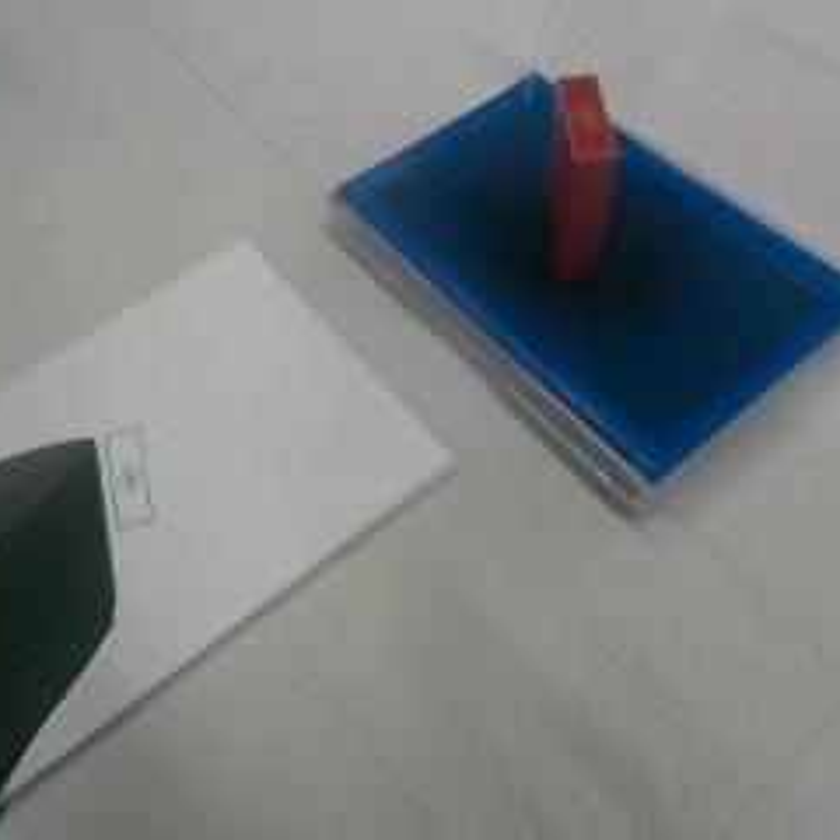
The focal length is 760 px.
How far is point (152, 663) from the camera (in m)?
0.18
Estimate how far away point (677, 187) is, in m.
0.23
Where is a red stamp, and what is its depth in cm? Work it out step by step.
Pixel: (582, 169)
Edge pixels: (584, 75), (584, 278)
Span in the image = 278 - 75 = 203 px
Real span ≈ 5.1 cm
Distance = focal length * real span / span in the image = 760 * 5.1 / 203 = 19.1 cm
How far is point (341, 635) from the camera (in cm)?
18.0
